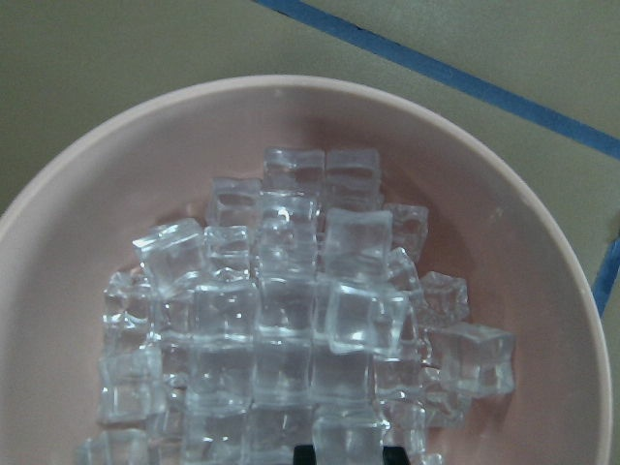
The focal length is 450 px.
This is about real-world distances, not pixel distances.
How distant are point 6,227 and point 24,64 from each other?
0.143 m

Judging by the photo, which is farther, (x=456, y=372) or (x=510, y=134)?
(x=510, y=134)

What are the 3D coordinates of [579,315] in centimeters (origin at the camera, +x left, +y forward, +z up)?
(-8.4, 13.9, -2.6)

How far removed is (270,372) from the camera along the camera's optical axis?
0.174m

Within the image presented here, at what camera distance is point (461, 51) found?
0.235 meters

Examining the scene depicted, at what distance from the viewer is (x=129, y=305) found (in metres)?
0.184

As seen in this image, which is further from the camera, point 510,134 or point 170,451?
point 510,134

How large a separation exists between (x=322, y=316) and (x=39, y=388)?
10.6cm

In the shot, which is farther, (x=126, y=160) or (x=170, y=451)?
(x=170, y=451)

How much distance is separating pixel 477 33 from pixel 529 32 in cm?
2.8

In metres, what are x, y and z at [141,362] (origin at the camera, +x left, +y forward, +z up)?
(0.068, 0.179, -0.053)

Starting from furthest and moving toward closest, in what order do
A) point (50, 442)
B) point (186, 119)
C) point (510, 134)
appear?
point (510, 134)
point (50, 442)
point (186, 119)

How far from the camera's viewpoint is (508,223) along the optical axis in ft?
0.494

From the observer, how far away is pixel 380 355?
17.4 cm

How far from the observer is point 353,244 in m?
0.171

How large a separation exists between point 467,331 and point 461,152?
77 millimetres

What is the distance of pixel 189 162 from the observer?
0.559 feet

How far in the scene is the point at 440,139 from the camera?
143 millimetres

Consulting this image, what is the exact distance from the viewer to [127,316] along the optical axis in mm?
184

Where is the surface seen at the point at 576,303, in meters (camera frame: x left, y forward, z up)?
(-0.083, 0.139, -0.023)

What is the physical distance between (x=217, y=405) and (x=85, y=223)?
3.32 inches

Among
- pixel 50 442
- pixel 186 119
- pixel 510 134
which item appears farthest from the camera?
pixel 510 134
